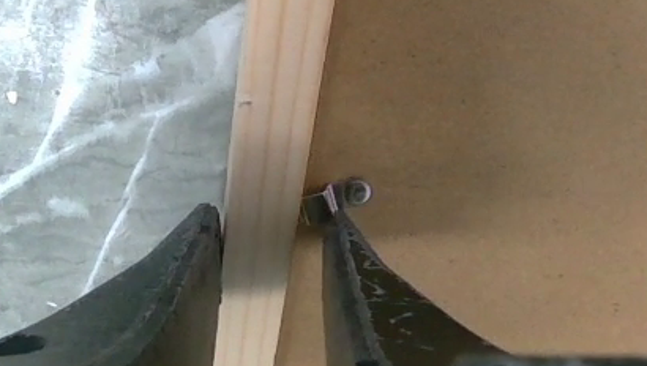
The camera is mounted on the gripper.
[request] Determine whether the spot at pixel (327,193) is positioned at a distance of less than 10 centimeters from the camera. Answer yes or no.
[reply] no
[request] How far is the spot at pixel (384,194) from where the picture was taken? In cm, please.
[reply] about 15.5 centimeters
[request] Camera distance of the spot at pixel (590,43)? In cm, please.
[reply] about 14.1 centimeters
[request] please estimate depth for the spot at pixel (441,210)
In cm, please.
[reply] about 15.9 centimeters
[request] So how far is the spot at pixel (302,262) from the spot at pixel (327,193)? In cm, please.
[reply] about 2.2 centimeters
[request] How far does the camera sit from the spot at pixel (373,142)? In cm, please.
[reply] about 14.8 centimeters
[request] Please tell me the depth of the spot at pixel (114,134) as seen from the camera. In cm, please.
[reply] about 14.7 centimeters
